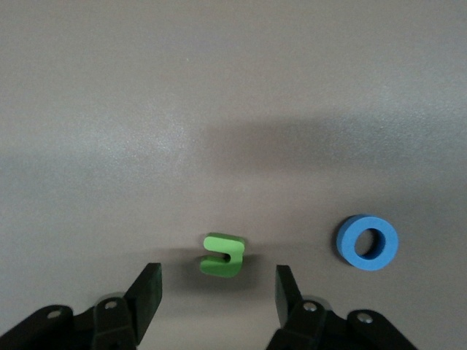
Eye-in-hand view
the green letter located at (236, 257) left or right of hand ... Right
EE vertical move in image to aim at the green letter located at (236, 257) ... Up
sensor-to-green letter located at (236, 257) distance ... 0.164 meters
